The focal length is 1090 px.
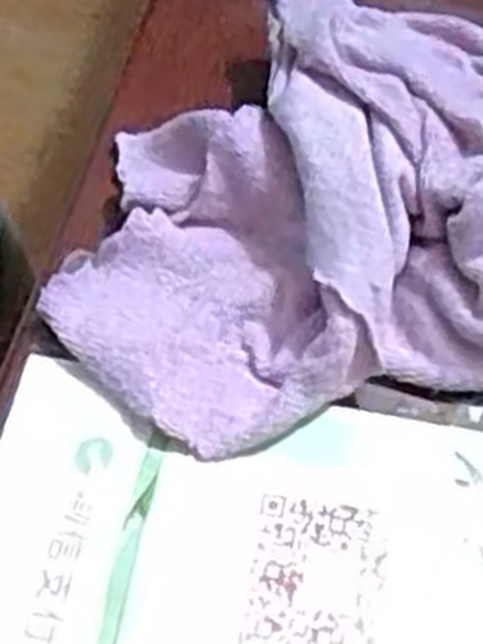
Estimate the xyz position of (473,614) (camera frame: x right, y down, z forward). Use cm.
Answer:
(6.1, 7.6, 28.9)

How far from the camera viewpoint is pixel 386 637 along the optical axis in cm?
28.4

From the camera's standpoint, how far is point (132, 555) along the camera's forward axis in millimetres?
292

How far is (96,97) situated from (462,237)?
3.682 feet

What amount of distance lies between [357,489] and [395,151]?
0.099 m

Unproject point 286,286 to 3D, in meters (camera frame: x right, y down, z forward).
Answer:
(0.014, -0.011, 0.331)

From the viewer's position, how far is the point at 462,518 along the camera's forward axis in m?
0.302

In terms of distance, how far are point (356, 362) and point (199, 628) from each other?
0.081 metres

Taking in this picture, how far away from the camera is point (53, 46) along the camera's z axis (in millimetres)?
1413

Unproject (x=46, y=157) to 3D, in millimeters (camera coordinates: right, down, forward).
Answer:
(-249, -212, 1415)

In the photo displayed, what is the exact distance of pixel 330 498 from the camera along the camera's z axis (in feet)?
0.994

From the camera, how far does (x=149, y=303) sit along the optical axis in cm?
32.8

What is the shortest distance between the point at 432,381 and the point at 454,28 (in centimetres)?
13.4

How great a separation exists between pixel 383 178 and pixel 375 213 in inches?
0.50

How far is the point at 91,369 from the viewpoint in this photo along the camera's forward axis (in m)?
0.316

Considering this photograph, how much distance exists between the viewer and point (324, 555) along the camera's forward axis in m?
0.295

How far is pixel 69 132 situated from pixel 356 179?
113.0 centimetres

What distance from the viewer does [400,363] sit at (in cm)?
32.3
